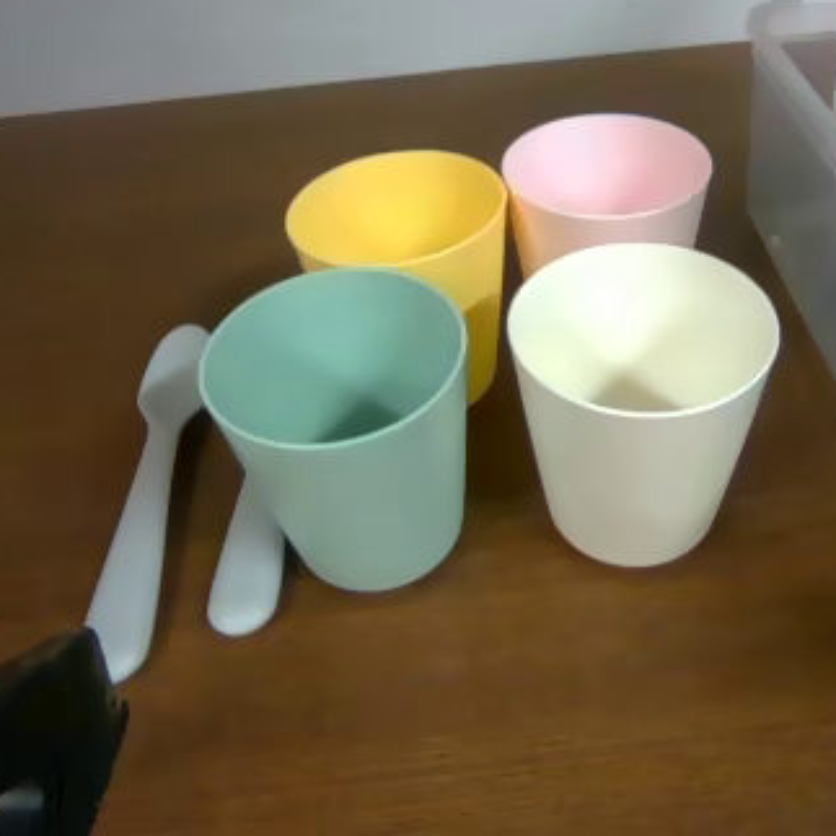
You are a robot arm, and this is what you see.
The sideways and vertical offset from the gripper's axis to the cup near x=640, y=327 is 38 millimetres to the right and 37 millimetres down.
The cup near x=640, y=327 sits 193 millimetres from the gripper's fingertips.
